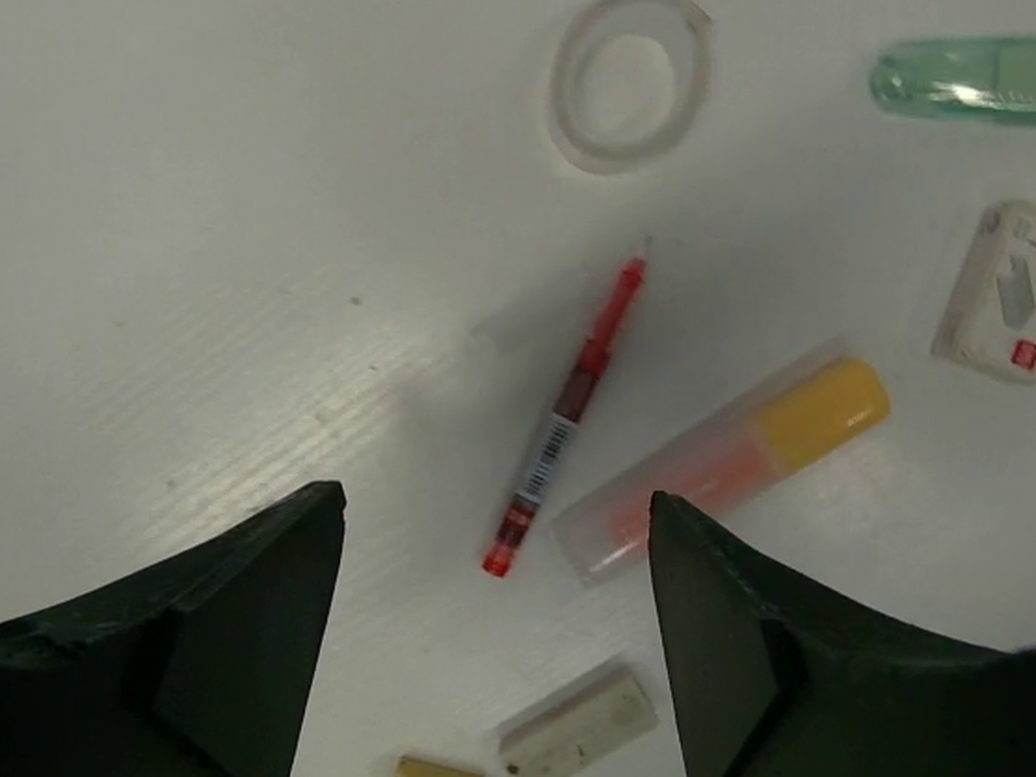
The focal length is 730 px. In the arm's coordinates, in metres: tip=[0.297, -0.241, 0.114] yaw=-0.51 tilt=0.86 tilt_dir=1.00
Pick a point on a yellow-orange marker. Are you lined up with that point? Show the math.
Yellow-orange marker: at (726, 463)
Spot straight below the gripper: (485, 463)
Gap right in the image ≈ 0.078 m
Gap up in the image ≈ 0.001 m
Image right, in the arm's axes = (cos(yaw), sin(yaw)) = (cos(-0.51), sin(-0.51)) = (0.873, -0.488)
Image up, in the arm's axes = (-sin(yaw), cos(yaw)) = (0.488, 0.873)
Move = gap right · image right + gap up · image up = 0.078 · (0.873, -0.488) + 0.001 · (0.488, 0.873) = (0.069, -0.037) m
Goal = tip + move = (0.297, -0.241) + (0.069, -0.037) = (0.366, -0.278) m
Distance to move = √(0.069² + (-0.037)²) = 0.078 m
Lined up (within 0.02 m)? 0.078 ≥ 0.02, so no
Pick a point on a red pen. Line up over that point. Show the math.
Red pen: at (566, 426)
Spot straight below the gripper: (485, 463)
Gap right in the image ≈ 0.027 m
Gap up in the image ≈ 0.013 m
Image right, in the arm's axes = (cos(yaw), sin(yaw)) = (cos(-0.51), sin(-0.51)) = (0.873, -0.488)
Image up, in the arm's axes = (-sin(yaw), cos(yaw)) = (0.488, 0.873)
Move = gap right · image right + gap up · image up = 0.027 · (0.873, -0.488) + 0.013 · (0.488, 0.873) = (0.030, -0.002) m
Goal = tip + move = (0.297, -0.241) + (0.030, -0.002) = (0.327, -0.243) m
Distance to move = √(0.030² + (-0.002)²) = 0.030 m
Already lined up (within 0.02 m)? 0.030 ≥ 0.02, so no
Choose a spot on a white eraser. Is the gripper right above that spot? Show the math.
White eraser: at (1014, 290)
Spot straight below the gripper: (485, 463)
Gap right in the image ≈ 0.172 m
Gap up in the image ≈ 0.059 m
Image right, in the arm's axes = (cos(yaw), sin(yaw)) = (cos(-0.51), sin(-0.51)) = (0.873, -0.488)
Image up, in the arm's axes = (-sin(yaw), cos(yaw)) = (0.488, 0.873)
Move = gap right · image right + gap up · image up = 0.172 · (0.873, -0.488) + 0.059 · (0.488, 0.873) = (0.179, -0.032) m
Goal = tip + move = (0.297, -0.241) + (0.179, -0.032) = (0.476, -0.273) m
Distance to move = √(0.179² + (-0.032)²) = 0.182 m
Lined up (within 0.02 m)? 0.182 ≥ 0.02, so no
